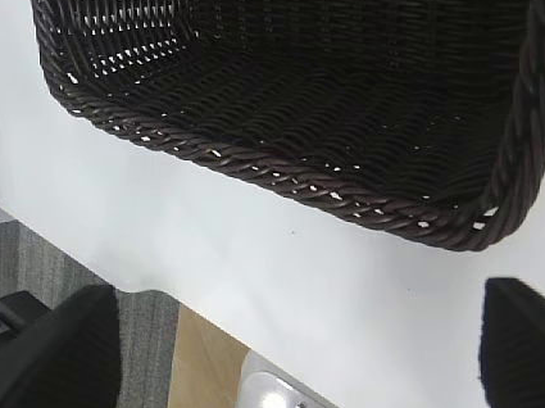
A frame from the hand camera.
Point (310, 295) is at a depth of 41.2 cm.
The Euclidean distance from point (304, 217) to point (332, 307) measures 5.7 cm.
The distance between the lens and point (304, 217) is 40.8 cm.
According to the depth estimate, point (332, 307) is 40.3 cm from the camera.
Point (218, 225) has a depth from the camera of 45.2 cm.
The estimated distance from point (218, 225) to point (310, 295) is 8.4 cm.
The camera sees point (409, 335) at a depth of 37.4 cm.
